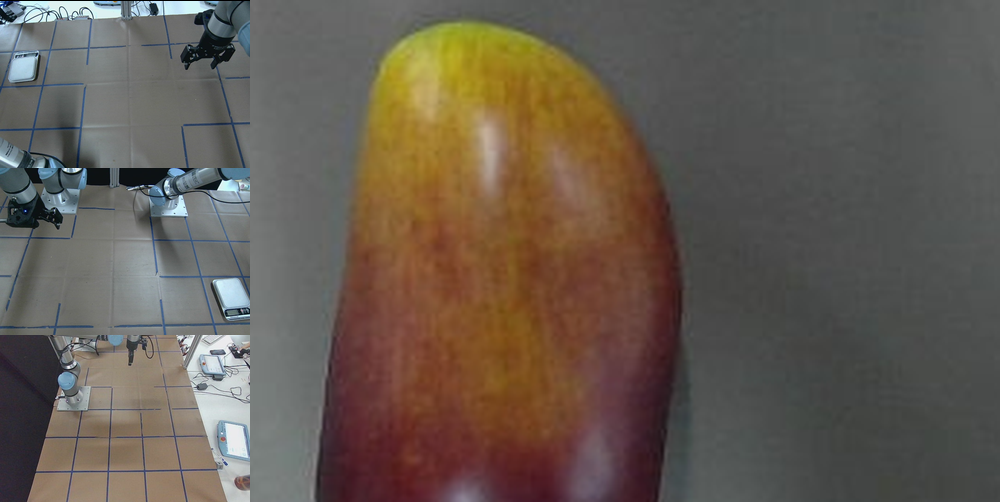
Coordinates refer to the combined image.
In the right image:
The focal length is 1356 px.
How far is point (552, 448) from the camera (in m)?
0.245
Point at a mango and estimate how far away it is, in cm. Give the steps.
Pixel: (500, 408)
Endpoints: (331, 343), (670, 391)
Size in pixels = sqrt((670 - 331)^2 + (391 - 343)^2) = 342 px
True size: about 6.5 cm
Depth = focal length * true size / size in pixels = 1356 * 6.5 / 342 = 25.8 cm
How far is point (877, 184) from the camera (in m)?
0.276
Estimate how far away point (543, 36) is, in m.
0.277
